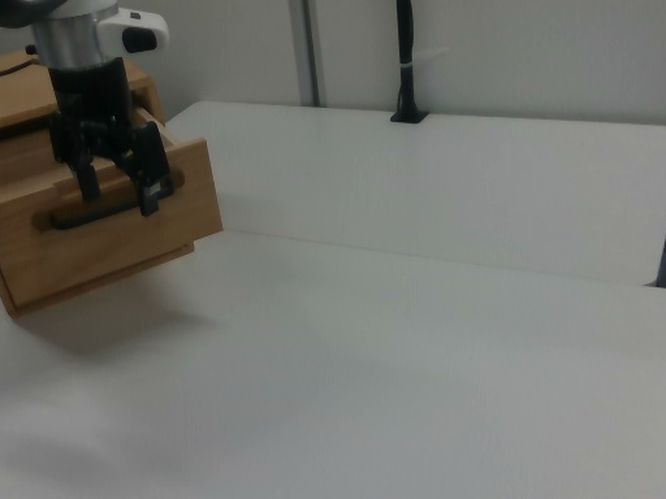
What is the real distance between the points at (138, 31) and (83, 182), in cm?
20.2
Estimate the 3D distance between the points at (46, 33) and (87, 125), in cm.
11.2
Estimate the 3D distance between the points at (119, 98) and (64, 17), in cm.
9.4
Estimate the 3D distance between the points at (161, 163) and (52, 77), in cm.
13.6
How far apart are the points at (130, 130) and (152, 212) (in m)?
0.097
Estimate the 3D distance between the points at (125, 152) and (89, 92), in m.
0.080
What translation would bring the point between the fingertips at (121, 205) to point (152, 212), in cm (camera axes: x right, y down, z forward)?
4.0, 1.0, -2.6
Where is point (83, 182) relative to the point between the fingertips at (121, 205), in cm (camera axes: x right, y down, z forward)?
-4.3, -2.7, 0.3
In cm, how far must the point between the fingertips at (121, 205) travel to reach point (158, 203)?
5.7
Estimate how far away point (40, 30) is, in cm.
75.0
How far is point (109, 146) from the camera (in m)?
0.822
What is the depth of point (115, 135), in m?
0.818
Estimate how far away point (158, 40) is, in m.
0.776
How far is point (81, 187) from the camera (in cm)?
89.7
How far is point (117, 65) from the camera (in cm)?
79.8
